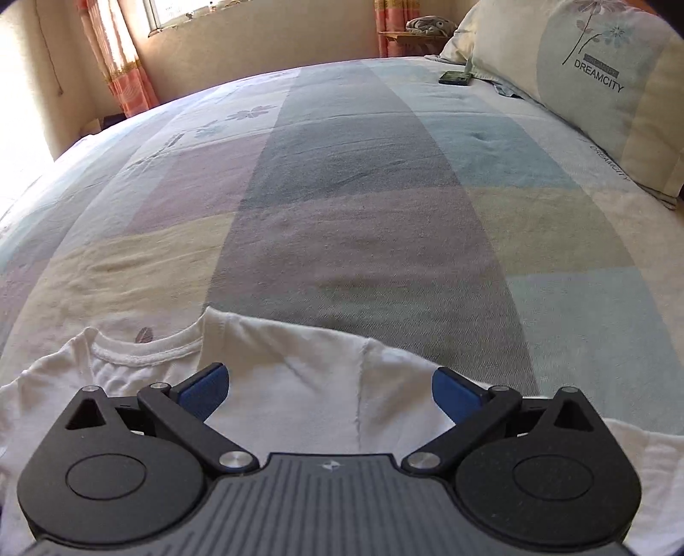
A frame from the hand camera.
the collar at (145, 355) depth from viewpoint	22.2cm
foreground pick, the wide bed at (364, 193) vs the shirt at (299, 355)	The shirt
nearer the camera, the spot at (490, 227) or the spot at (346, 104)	The spot at (490, 227)
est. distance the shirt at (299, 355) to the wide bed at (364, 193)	18.9cm
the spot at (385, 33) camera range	122.6cm
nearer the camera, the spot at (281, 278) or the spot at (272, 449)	The spot at (272, 449)
